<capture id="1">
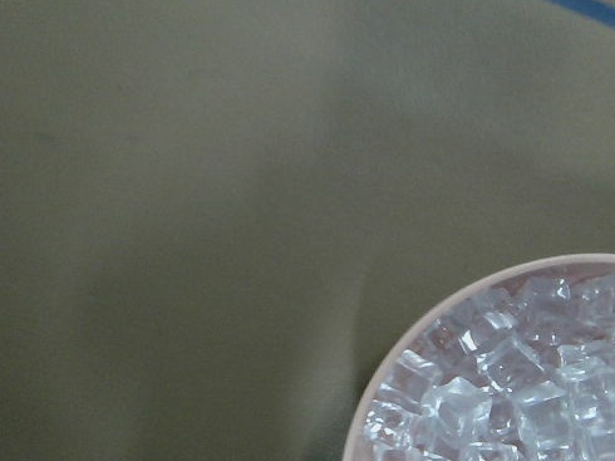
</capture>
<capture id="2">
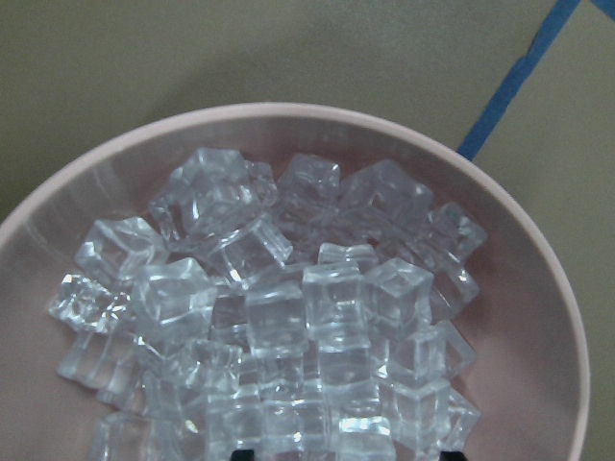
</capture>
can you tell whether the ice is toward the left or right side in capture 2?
left

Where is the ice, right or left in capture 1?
right

